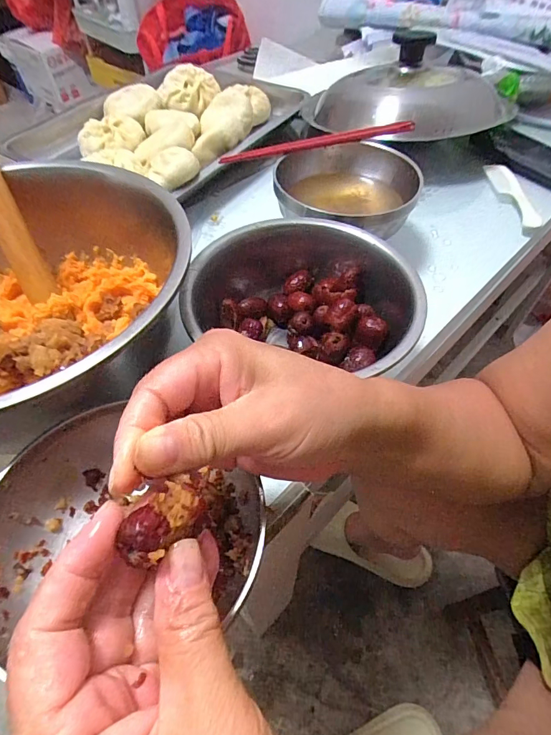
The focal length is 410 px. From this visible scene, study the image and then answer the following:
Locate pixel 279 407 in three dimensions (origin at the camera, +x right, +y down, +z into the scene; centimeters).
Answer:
(0.2, 1.7, 17.6)

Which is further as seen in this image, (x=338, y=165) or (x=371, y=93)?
(x=371, y=93)

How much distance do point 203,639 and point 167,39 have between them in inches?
62.57

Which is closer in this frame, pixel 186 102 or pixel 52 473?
pixel 52 473

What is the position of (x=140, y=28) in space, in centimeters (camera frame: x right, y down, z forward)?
(-39.6, -99.4, 120.7)

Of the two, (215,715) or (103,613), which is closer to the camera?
(215,715)

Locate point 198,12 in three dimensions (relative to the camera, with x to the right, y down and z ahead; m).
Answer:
(-0.223, -1.029, 1.192)

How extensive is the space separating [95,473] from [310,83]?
89.2cm

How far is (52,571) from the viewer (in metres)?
0.139

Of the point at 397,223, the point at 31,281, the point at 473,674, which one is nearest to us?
the point at 31,281

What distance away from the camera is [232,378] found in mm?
188

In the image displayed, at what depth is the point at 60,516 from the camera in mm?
260

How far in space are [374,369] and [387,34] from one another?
77.4 cm

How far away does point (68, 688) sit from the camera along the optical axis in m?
0.124

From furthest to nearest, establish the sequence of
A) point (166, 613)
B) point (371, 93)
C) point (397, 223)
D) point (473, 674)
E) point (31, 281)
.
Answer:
point (473, 674), point (371, 93), point (397, 223), point (31, 281), point (166, 613)

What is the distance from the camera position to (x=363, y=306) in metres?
0.367

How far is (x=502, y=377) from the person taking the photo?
0.305 metres

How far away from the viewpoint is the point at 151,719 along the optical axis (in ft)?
0.418

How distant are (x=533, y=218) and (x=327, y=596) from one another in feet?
2.194

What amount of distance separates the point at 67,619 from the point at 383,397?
0.529 feet

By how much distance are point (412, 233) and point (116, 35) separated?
1425 mm

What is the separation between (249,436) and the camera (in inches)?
6.80

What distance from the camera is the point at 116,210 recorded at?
383mm
